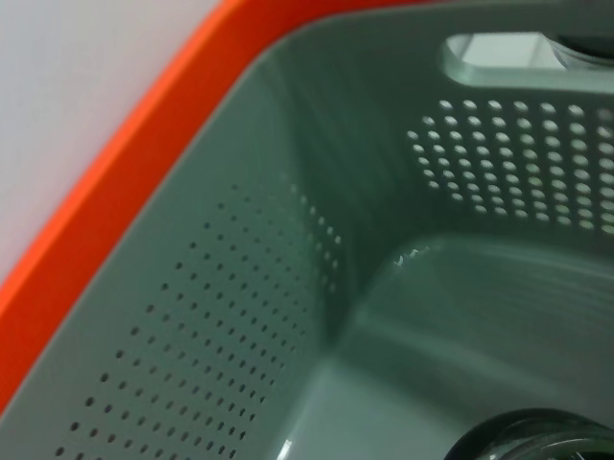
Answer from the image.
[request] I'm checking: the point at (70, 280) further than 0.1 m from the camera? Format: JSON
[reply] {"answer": true}
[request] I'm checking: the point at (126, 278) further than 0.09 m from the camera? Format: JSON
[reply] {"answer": true}
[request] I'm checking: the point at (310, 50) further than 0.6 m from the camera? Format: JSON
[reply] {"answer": false}
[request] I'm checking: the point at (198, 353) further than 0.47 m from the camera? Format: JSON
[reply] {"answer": false}
